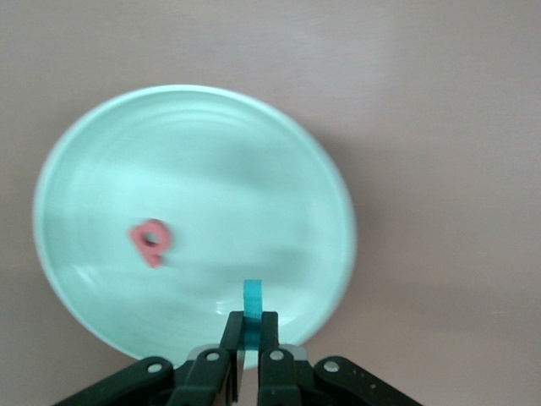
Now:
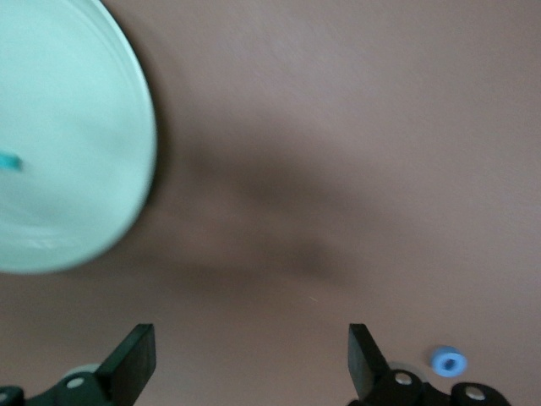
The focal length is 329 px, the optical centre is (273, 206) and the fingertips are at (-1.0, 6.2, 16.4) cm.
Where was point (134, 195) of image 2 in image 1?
[342, 268]
